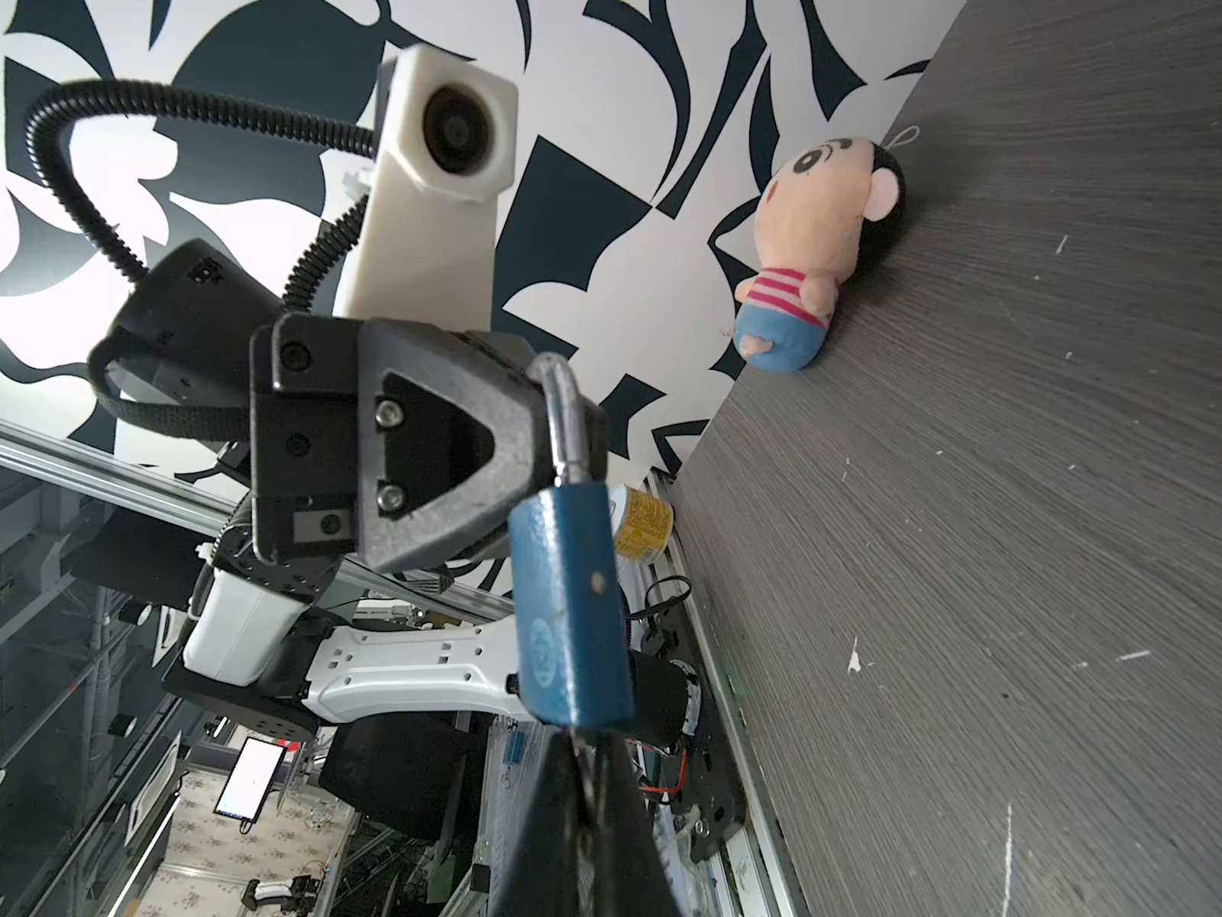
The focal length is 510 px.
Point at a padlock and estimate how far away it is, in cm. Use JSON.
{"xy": [564, 558], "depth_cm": 8.2}
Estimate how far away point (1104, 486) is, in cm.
22.6
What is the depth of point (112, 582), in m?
0.690
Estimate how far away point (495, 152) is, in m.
0.155
